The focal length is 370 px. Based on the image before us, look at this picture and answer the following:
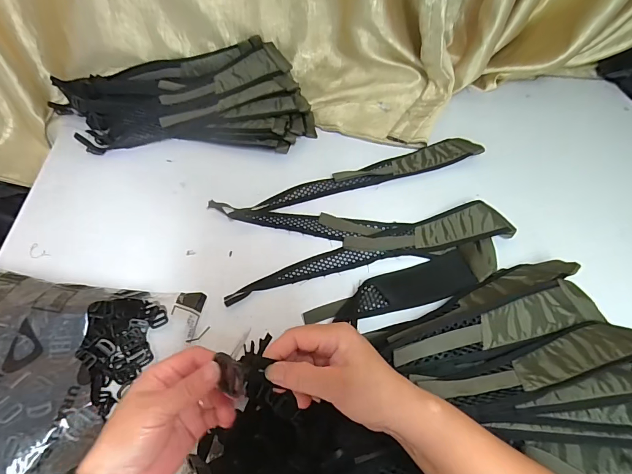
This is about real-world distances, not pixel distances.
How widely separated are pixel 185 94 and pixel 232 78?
0.349 feet

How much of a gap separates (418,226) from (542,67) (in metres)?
0.499

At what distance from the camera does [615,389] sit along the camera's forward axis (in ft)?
1.285

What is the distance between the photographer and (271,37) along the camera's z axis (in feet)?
2.793

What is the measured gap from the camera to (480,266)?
569 millimetres

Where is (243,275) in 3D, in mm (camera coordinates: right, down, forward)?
(-119, 62, 599)

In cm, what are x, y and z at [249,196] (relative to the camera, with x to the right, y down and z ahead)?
(-12.8, -7.7, 70.6)

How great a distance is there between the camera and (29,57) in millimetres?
810

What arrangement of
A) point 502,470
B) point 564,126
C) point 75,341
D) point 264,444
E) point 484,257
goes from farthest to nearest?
point 564,126, point 484,257, point 75,341, point 264,444, point 502,470

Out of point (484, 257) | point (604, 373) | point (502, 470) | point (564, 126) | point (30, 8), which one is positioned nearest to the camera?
point (502, 470)

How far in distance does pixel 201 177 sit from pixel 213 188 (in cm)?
3.8

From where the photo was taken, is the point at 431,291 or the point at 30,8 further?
the point at 30,8

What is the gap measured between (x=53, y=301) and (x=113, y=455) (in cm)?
33.0

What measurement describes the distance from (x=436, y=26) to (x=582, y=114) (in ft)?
1.427

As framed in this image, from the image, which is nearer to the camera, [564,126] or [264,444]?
[264,444]

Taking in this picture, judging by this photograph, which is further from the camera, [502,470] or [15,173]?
[15,173]

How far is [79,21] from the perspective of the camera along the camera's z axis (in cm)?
75.7

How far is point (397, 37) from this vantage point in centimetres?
77.8

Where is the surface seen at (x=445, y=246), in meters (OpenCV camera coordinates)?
(0.215, 0.016, 0.623)

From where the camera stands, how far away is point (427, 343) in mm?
453

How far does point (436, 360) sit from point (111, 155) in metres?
0.719

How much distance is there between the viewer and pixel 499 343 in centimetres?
46.7

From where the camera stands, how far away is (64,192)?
27.73 inches
